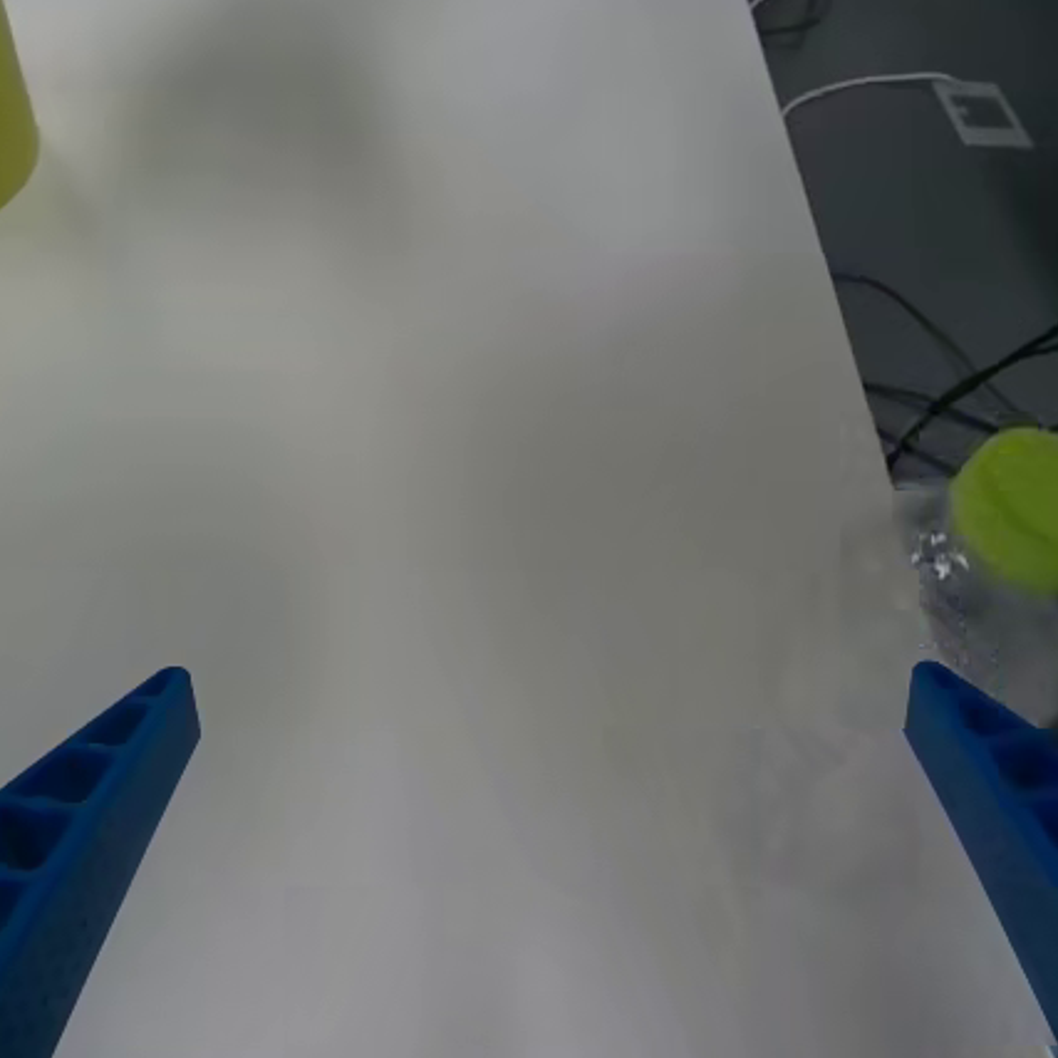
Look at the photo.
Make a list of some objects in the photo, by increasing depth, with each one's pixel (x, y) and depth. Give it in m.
1. black cable: [890, 392]; 1.466 m
2. black cable: [965, 362]; 1.514 m

